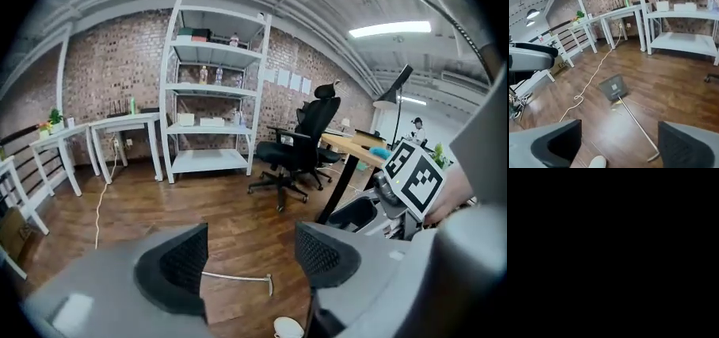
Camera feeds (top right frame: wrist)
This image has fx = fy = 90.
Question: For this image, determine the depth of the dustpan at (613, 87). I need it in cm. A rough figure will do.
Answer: 93

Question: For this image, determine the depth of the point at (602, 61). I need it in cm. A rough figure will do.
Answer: 167

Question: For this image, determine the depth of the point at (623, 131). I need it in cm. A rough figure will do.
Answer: 70

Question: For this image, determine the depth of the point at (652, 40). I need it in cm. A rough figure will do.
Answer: 173

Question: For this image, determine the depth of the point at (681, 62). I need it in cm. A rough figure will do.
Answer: 102

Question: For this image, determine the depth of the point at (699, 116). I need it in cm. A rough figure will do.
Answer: 55

